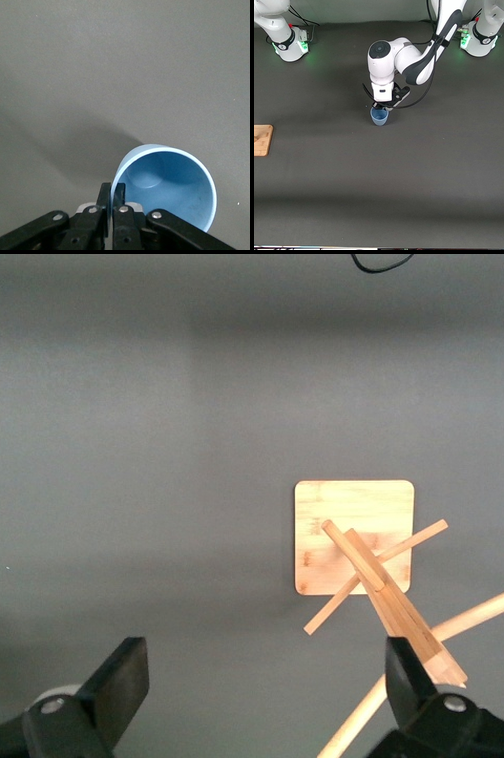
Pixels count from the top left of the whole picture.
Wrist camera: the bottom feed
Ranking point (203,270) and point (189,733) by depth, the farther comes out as point (189,733).
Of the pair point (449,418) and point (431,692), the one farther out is point (449,418).
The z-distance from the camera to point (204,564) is 58.2 cm.
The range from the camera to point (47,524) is 59.0 cm.
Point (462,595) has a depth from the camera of 56.2 cm.
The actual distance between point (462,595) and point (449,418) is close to 25.4 cm.
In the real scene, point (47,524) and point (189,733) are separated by 37.6 cm, point to point.
